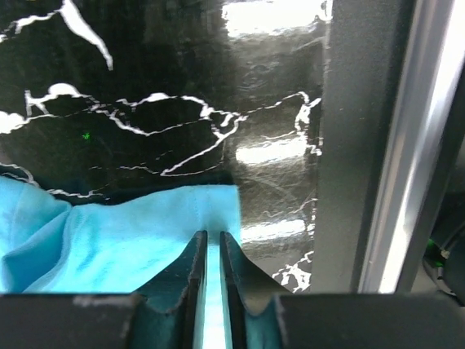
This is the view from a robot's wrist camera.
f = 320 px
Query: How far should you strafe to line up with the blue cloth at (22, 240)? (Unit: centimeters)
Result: 8.1 left
